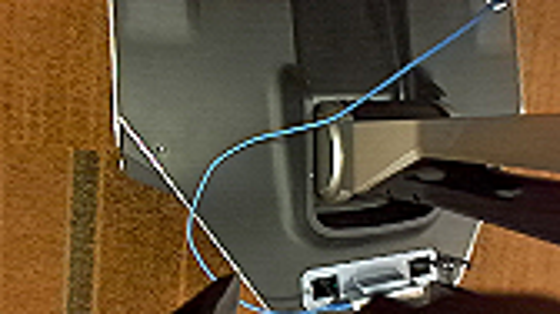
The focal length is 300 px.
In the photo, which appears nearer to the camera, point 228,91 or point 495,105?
point 228,91

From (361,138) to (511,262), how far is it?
1007 millimetres

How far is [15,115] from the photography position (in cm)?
56.4

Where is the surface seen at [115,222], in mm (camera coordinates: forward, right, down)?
(625, -341, 135)

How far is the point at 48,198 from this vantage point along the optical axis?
1.936 ft

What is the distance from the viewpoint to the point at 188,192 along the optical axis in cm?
36.0

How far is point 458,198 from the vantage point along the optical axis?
221 millimetres

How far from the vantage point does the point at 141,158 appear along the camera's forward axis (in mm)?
356

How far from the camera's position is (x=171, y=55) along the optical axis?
0.364 m

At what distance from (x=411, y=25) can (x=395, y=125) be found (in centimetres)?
28.4

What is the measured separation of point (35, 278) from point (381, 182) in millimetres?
690

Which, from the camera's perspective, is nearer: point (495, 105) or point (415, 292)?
point (415, 292)

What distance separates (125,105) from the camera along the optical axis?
35.0 centimetres

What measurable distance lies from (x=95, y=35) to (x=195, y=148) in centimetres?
41.0

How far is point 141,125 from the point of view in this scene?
35.3cm

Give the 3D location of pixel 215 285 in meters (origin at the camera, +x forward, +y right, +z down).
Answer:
(0.115, -0.025, 0.049)

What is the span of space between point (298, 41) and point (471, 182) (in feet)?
0.985

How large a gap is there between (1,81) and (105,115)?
0.582 ft

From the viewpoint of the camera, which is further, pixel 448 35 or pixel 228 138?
pixel 448 35

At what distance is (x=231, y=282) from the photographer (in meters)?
0.118

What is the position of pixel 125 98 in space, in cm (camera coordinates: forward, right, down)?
(35.0, -17.9, -6.8)

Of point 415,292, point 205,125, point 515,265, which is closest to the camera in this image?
point 205,125

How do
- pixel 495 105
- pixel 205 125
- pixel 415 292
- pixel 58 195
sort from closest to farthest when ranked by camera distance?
pixel 205 125 < pixel 415 292 < pixel 495 105 < pixel 58 195
